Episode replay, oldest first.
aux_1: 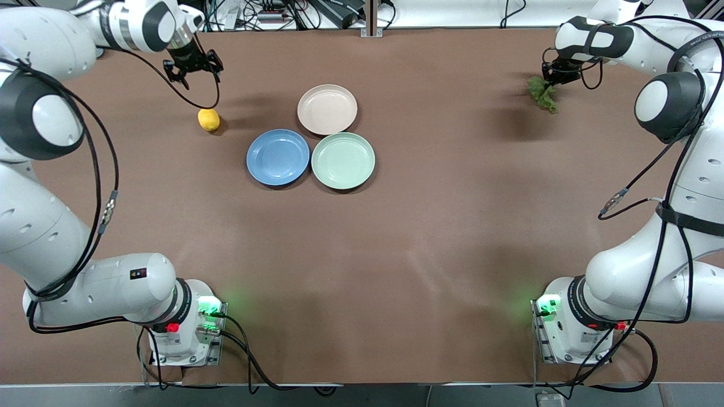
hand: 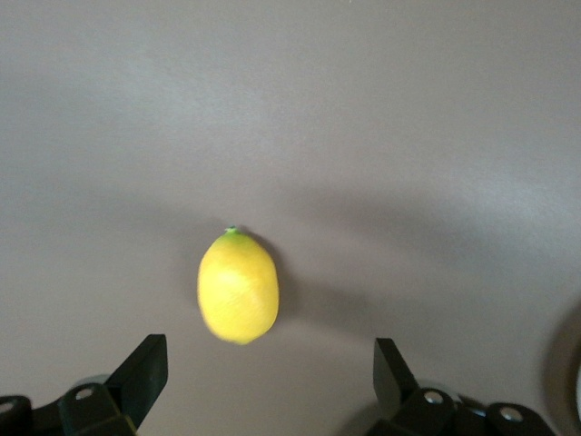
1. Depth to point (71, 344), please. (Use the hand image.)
0.332 m.
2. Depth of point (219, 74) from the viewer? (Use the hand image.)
0.285 m.
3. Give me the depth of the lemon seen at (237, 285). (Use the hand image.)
0.243 m.
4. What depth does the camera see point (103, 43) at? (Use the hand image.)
0.285 m.
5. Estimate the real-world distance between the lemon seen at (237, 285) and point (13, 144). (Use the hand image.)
0.240 m.
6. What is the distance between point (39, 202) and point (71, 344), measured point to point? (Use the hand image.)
0.137 m.
